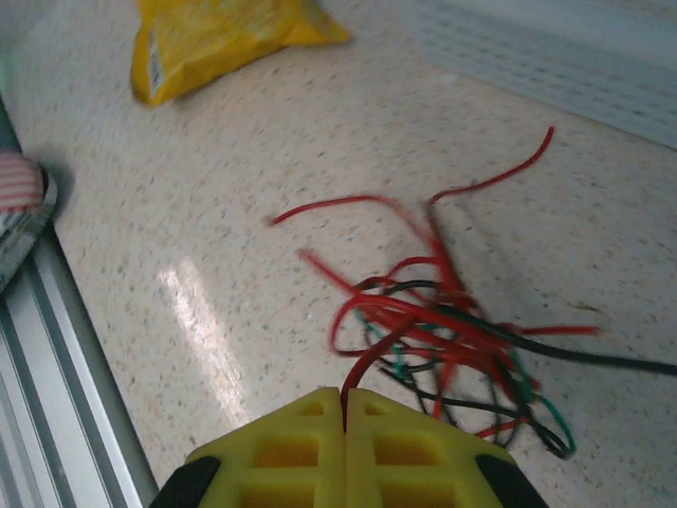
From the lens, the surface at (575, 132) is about 24.5 centimetres away.
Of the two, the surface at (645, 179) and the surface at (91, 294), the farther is the surface at (91, 294).
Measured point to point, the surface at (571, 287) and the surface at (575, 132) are 9.3 centimetres apart.
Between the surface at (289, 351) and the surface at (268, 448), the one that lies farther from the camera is the surface at (289, 351).
